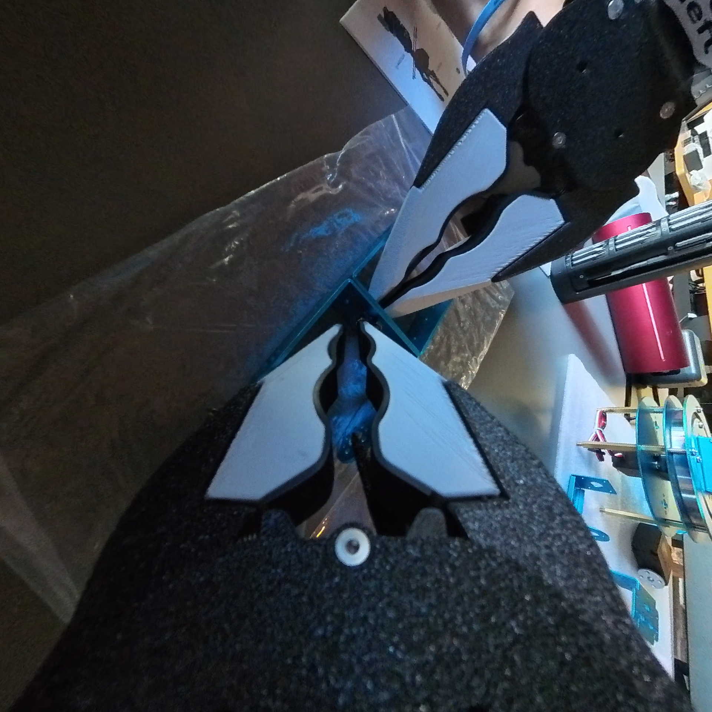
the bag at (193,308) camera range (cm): 12.4
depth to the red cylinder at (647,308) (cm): 37.2
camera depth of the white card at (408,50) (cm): 24.2
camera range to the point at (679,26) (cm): 11.2
